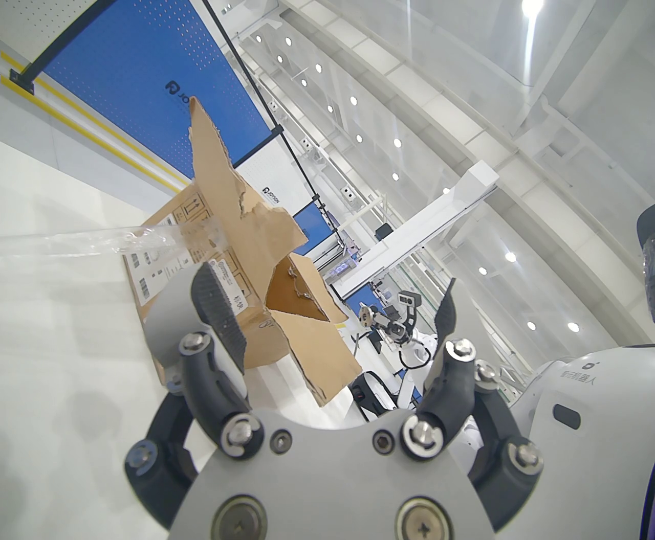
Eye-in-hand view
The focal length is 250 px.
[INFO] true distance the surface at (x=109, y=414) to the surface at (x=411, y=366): 66 cm.
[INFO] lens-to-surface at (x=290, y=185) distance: 323 cm.
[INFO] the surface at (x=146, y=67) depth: 150 cm.
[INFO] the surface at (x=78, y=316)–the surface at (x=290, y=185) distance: 322 cm.
